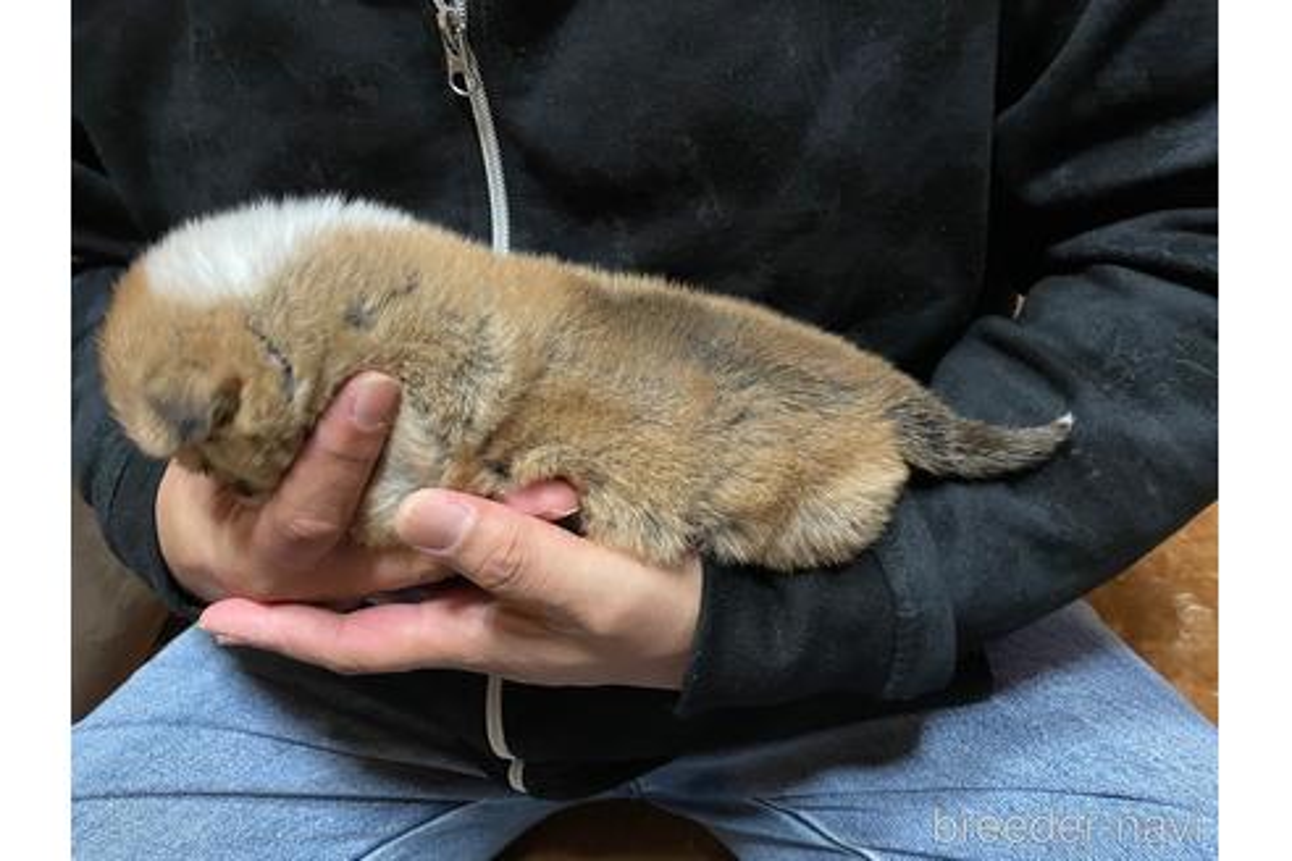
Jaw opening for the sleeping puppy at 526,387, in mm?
76 millimetres
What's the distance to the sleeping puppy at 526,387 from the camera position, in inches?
22.6 inches
